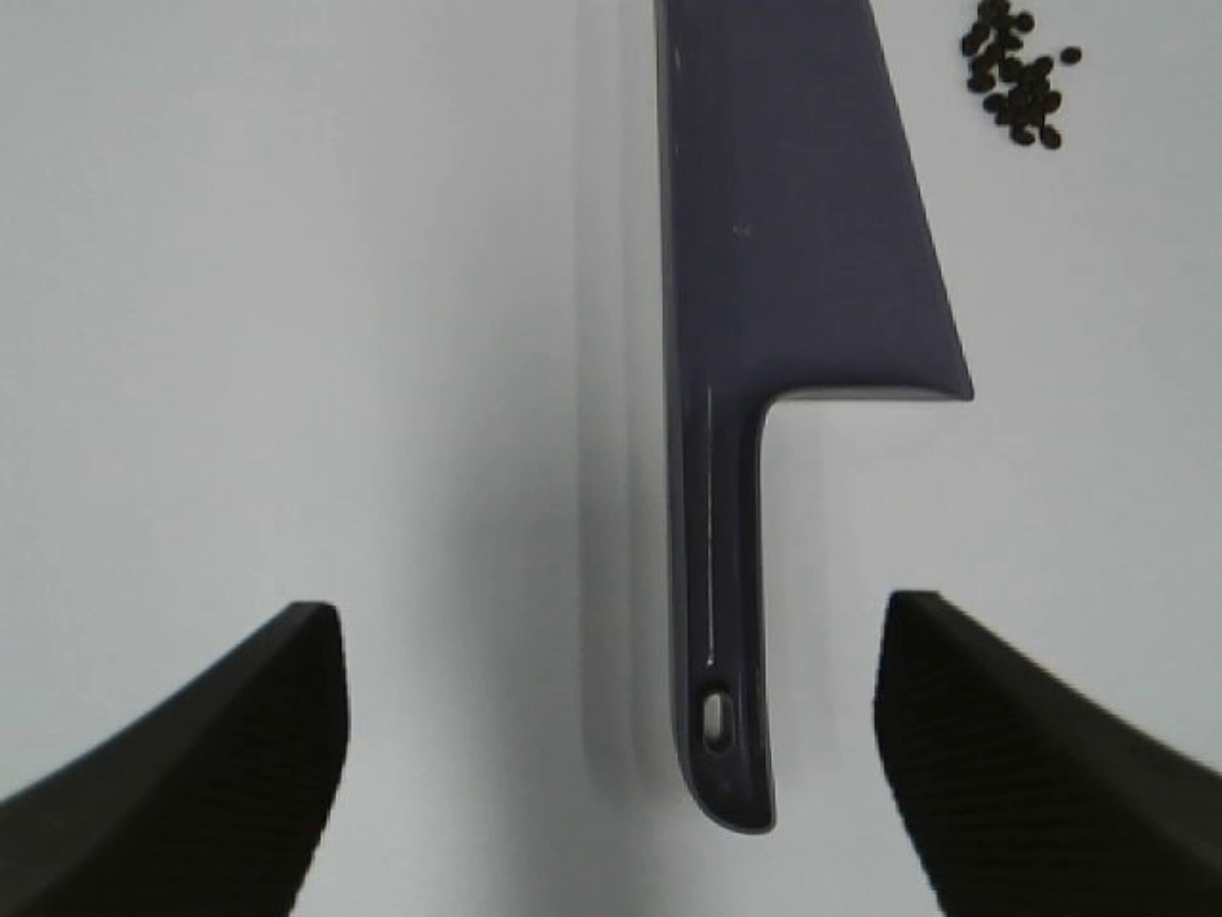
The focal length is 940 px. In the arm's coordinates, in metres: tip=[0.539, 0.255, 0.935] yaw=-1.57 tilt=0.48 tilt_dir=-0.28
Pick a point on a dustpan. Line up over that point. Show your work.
Dustpan: pixel (802, 230)
Spot straight below the gripper: (507, 562)
Offset right in the picture ≈ 0.111 m
Offset up in the picture ≈ 0.127 m
Picture right, in the arm's axes = (cos(yaw), sin(yaw)) = (cos(-1.57), sin(-1.57)) = (0.001, -1.000)
Picture up, in the arm's axes = (-sin(yaw), cos(yaw)) = (1.000, 0.001)
Move = offset right × picture right + offset up × picture up = 0.111 × (0.001, -1.000) + 0.127 × (1.000, 0.001) = (0.127, -0.111) m
New position = tip + move = (0.539, 0.255) + (0.127, -0.111) = (0.666, 0.144) m
Distance to move = √(0.127² + (-0.111)²) = 0.169 m
Lined up already (within 0.02 m)? 0.169 ≥ 0.02, so no
